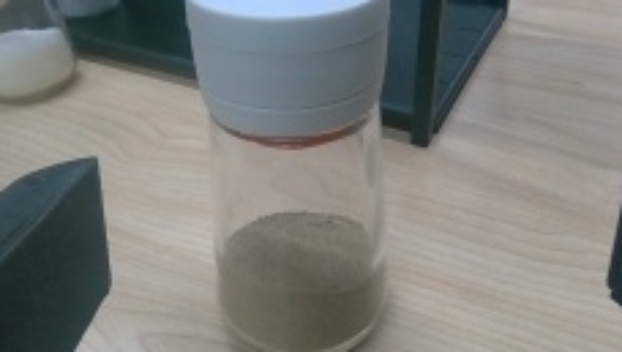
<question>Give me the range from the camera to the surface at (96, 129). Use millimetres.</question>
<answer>Depth: 380 millimetres.</answer>
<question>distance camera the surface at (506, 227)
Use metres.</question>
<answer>I'd say 0.297 metres.</answer>
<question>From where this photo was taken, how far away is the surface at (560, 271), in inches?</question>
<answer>The surface at (560, 271) sits about 10.8 inches away.</answer>
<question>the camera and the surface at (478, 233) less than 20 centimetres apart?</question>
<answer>No.</answer>
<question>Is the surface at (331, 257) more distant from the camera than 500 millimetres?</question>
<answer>No.</answer>
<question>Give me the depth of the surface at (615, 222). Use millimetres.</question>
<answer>299 millimetres.</answer>
